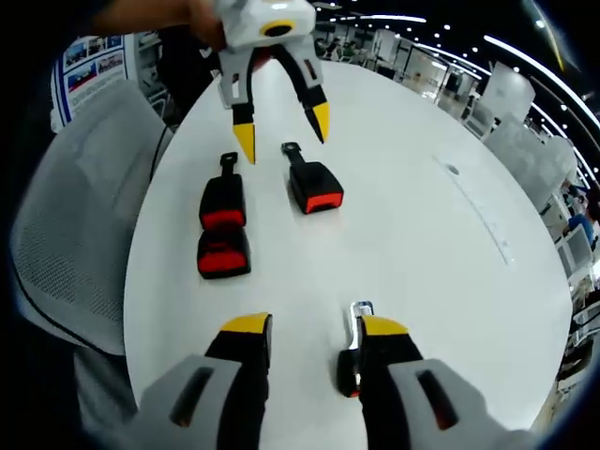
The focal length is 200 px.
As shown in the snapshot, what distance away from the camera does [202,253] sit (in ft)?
0.52

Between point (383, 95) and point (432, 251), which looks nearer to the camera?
point (432, 251)

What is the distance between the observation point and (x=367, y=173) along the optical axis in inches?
11.35

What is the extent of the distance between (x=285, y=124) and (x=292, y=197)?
0.21m

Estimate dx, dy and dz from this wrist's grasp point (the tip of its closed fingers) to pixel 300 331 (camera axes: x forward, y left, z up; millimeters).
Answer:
(32, 9, -27)

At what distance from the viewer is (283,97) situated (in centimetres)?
47.5

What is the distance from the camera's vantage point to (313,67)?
0.498 feet

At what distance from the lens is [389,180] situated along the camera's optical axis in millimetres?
286

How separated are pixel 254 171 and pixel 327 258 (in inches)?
6.39

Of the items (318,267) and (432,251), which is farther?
(432,251)

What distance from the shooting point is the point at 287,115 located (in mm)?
389

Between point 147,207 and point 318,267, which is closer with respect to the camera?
point 318,267

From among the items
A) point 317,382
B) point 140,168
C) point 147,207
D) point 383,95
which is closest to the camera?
point 317,382

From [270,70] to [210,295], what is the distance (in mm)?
1046

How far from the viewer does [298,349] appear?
0.486ft

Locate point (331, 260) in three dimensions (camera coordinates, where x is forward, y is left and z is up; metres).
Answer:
(0.200, -0.026, -0.031)

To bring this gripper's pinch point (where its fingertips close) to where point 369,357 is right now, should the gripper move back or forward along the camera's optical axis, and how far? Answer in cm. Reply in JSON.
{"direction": "back", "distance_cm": 5.7}

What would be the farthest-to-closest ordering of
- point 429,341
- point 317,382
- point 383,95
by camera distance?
1. point 383,95
2. point 429,341
3. point 317,382

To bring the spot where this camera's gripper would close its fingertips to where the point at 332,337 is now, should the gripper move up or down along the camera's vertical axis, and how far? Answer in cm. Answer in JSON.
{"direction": "down", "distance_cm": 3.3}

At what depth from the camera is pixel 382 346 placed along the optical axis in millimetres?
73

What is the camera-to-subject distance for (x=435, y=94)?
10.062 feet

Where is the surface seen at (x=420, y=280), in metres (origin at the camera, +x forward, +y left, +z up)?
(0.193, -0.129, -0.057)

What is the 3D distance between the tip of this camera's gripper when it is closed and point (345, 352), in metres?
0.04

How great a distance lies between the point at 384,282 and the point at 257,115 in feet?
1.35

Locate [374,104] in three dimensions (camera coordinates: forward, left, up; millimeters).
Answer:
(524, -222, 407)

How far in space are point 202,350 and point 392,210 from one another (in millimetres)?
272

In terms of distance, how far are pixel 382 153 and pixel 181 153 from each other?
372 millimetres
